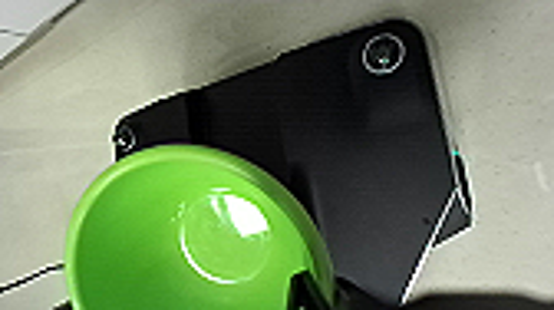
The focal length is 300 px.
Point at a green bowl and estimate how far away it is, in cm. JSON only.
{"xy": [192, 235], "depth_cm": 17.5}
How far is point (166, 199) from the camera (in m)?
0.169
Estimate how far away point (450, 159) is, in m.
0.377
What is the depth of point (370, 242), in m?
0.414
